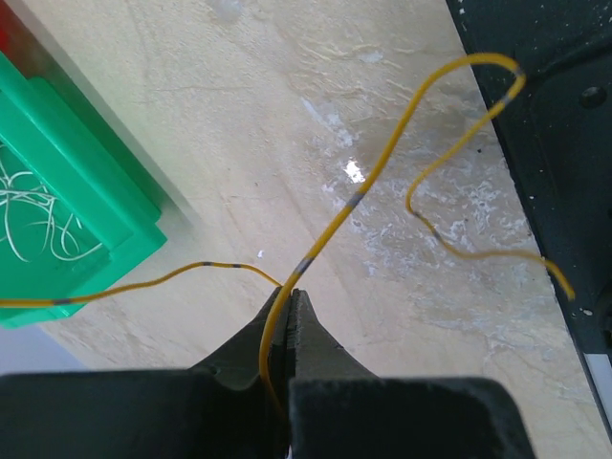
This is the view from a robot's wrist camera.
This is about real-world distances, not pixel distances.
### Next, the distance between point <372, 286> and point <294, 45>. A rough figure will do.
I get 126 millimetres.

### Is point <294, 45> at a shallower depth than point <372, 286>?
Yes

### dist point <36, 21> to point <545, 357>? A rough figure will do.
Just about 304 millimetres.

### Looking at this photo, is point <545, 357> or point <564, 97> farther from where the picture was taken?
Point <545, 357> is deeper.

### What's the depth to point <577, 139>? A rough figure will do.
The camera is 116 millimetres from point <577, 139>.

### camera to point <129, 191> distance pls
A rough figure will do.
I'd estimate 208 millimetres.

### From the camera, how far is point <36, 21>? A rough figure will do.
Roughly 184 millimetres from the viewpoint.

### How far would I have to move to get from point <564, 97> to point <129, 191> in a straight line? A rough figure will do.
Looks like 204 millimetres.

